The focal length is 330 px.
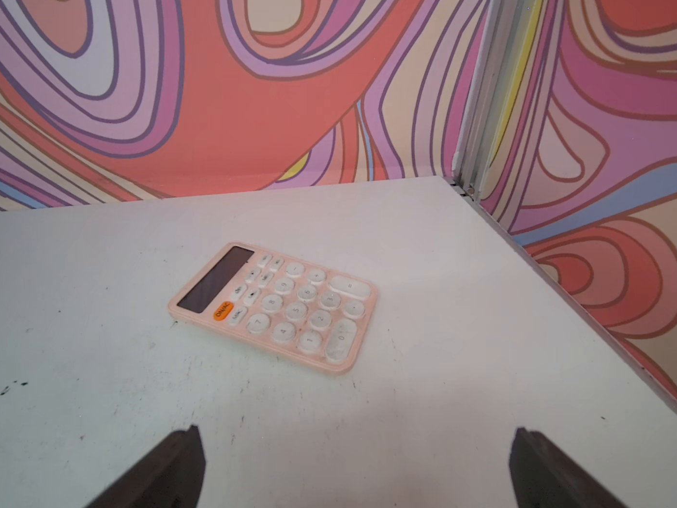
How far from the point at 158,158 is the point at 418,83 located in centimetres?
32.7

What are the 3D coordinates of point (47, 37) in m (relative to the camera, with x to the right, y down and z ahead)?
(-0.274, -0.191, 0.336)

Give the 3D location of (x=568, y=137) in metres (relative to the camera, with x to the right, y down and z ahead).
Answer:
(0.244, -0.114, 0.329)

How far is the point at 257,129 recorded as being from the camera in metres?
0.407

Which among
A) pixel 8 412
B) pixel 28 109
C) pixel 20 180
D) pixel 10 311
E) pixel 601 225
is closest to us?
pixel 8 412

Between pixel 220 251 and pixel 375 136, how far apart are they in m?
0.253

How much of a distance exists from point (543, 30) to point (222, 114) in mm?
369

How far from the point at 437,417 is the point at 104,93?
0.431m

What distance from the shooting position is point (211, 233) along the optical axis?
1.125ft

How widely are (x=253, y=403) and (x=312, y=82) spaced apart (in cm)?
33.2

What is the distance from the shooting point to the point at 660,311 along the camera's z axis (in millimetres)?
260

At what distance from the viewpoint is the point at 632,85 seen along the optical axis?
0.265 metres

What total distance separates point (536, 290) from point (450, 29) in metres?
0.300

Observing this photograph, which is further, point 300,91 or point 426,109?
point 426,109

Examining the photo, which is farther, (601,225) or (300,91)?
(300,91)

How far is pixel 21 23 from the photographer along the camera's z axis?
328 millimetres

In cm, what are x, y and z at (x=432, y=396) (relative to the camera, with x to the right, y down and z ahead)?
(6.1, 8.6, 20.3)

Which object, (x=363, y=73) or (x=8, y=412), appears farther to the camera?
(x=363, y=73)

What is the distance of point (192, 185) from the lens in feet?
1.406

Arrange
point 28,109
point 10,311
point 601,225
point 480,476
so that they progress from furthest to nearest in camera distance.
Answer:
point 28,109 → point 601,225 → point 10,311 → point 480,476

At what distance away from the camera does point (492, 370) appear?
0.708 ft

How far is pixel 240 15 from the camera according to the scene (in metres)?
0.348

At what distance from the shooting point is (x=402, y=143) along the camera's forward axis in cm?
44.4
